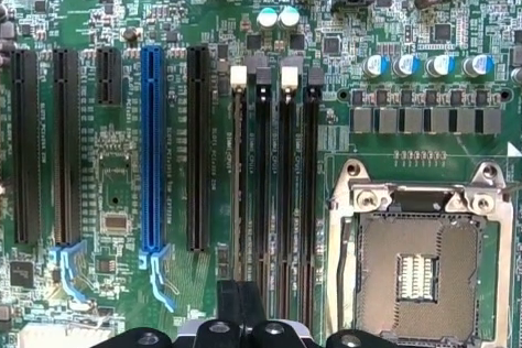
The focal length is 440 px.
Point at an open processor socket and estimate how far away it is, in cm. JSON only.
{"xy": [419, 274], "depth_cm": 18.9}
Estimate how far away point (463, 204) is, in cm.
18.4
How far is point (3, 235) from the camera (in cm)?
21.1
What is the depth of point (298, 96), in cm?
19.0
